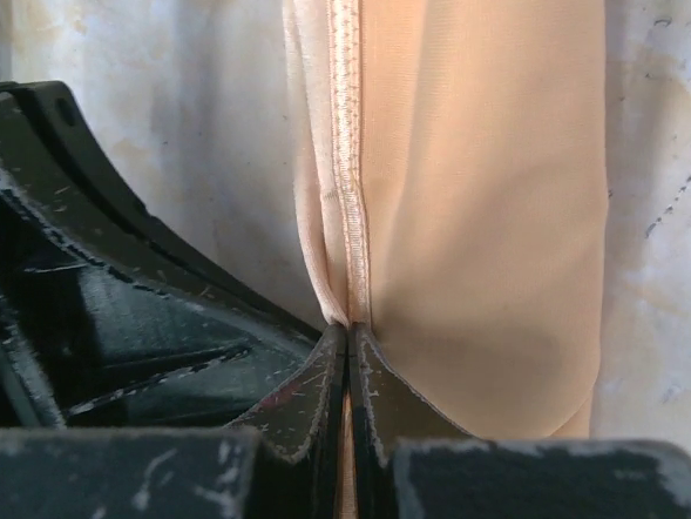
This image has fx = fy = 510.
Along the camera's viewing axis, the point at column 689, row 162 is 10.2 cm out.
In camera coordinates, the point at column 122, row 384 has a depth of 13.7 cm.
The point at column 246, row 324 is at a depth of 14.1 cm.
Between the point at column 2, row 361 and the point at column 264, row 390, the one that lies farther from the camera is the point at column 264, row 390.
